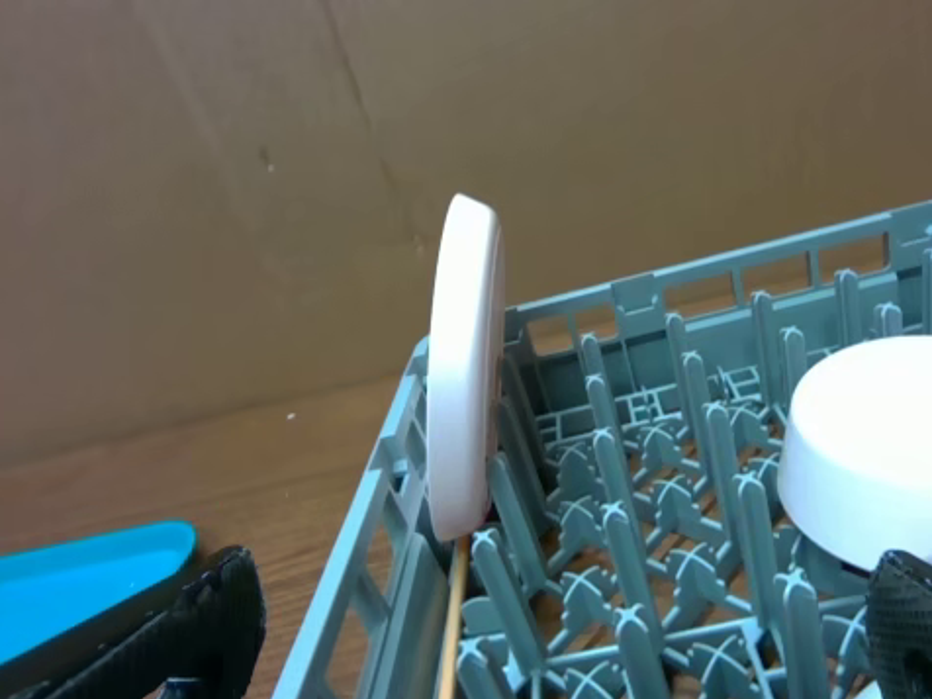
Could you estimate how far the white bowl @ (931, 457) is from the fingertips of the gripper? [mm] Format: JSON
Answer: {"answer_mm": 186}
